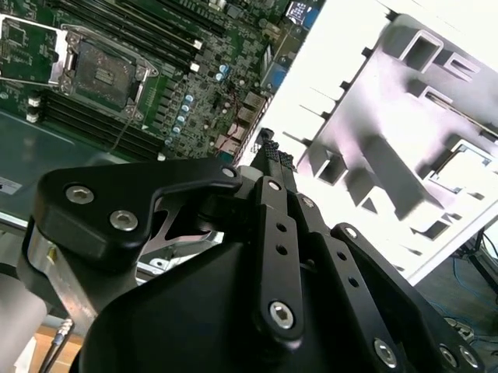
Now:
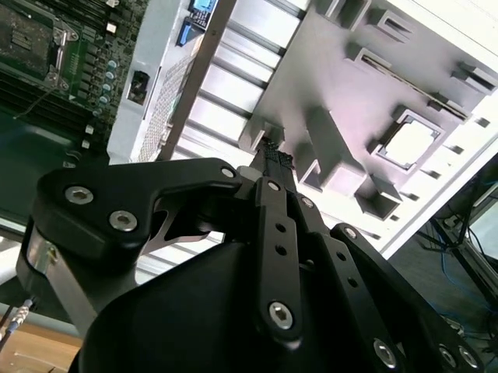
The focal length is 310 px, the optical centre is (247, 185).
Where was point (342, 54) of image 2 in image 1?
[404, 90]
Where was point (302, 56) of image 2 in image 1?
[365, 90]
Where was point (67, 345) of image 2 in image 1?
hidden
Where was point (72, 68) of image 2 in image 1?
[149, 101]
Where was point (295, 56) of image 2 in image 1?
[358, 90]
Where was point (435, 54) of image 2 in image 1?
[491, 88]
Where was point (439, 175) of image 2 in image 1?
[483, 196]
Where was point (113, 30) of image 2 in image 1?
[196, 69]
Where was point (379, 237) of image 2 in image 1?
[420, 253]
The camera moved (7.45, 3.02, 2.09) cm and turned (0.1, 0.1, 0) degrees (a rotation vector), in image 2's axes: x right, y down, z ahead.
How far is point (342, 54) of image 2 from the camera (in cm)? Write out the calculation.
In image 1: (404, 90)
Lens distortion: small
Corrected for the turn = (404, 90) rotated by (-0.1, -0.1, 0) degrees = (403, 91)
Parallax in x = 403 − 342 = 61 px
Pixels from centre = 403 − 247 = 156 px
Depth = (focal length × move right − pixels from centre × move ahead) ÷ parallax = (310 × 7.45 − 156 × 2.09) ÷ 61 = (2309.5 − 326.04) ÷ 61 = 1983.46 ÷ 61 = 32.5 cm
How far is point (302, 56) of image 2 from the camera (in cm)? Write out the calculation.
In image 1: (365, 90)
Lens distortion: small
Corrected for the turn = (365, 90) rotated by (-0.1, -0.1, 0) degrees = (364, 91)
Parallax in x = 364 − 302 = 62 px
Pixels from centre = 364 − 247 = 117 px
Depth = (focal length × move right − pixels from centre × move ahead) ÷ parallax = (310 × 7.45 − 117 × 2.09) ÷ 62 = (2309.5 − 244.53) ÷ 62 = 2064.97 ÷ 62 = 33.3 cm
